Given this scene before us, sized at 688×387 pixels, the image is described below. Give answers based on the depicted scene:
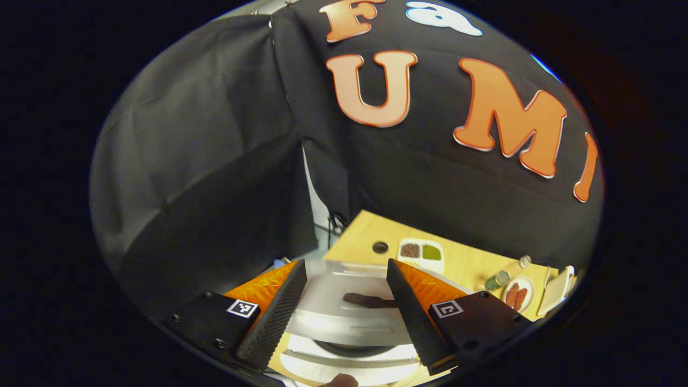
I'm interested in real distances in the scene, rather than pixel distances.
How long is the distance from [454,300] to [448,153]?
485 millimetres

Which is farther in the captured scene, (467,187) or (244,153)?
(244,153)

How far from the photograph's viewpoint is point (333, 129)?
708mm

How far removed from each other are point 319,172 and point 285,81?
1.827ft

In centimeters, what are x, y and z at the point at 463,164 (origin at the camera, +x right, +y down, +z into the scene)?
(35.0, -10.4, 40.9)

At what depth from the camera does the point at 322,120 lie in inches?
27.14

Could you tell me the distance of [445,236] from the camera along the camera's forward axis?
23.62 inches

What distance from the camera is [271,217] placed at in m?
0.791

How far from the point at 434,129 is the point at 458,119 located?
0.280 feet

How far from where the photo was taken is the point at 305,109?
2.178ft

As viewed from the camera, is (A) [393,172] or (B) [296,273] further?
(A) [393,172]

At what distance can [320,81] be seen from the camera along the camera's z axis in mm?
567

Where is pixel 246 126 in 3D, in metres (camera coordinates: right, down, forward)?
(-0.358, -0.288, 0.507)

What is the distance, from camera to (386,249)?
1.801ft

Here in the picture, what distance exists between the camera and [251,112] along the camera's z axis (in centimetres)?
50.4

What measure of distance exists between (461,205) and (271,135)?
0.776 m

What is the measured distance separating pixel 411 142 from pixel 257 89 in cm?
62.1

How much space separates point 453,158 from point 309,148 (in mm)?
641

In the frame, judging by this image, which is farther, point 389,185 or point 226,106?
point 389,185

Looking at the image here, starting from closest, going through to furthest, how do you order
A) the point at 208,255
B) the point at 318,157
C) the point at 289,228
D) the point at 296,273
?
the point at 296,273, the point at 208,255, the point at 318,157, the point at 289,228

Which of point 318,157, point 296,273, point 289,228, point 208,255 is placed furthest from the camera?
point 289,228

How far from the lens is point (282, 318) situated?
76 millimetres

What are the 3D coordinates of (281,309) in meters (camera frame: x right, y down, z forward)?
(-0.038, 0.080, 0.078)
